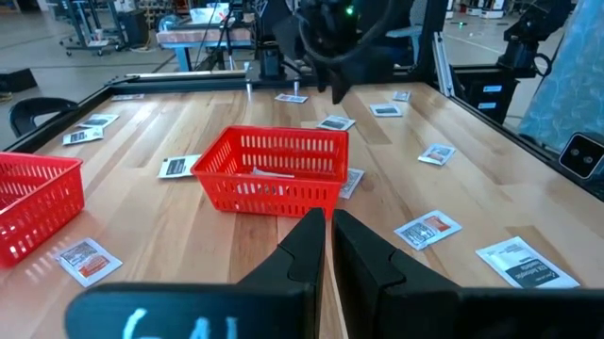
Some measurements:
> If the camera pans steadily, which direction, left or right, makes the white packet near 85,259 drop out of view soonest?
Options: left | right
right
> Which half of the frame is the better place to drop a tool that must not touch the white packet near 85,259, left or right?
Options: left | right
right
